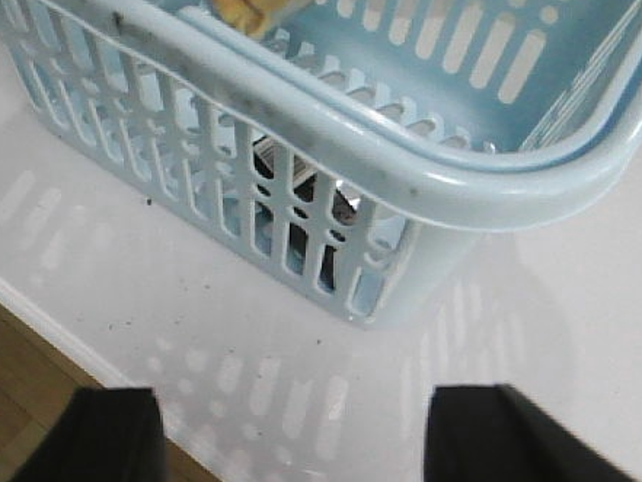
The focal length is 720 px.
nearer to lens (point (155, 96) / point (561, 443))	point (561, 443)
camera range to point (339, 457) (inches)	13.8
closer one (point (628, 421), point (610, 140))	point (610, 140)
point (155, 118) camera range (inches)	12.2
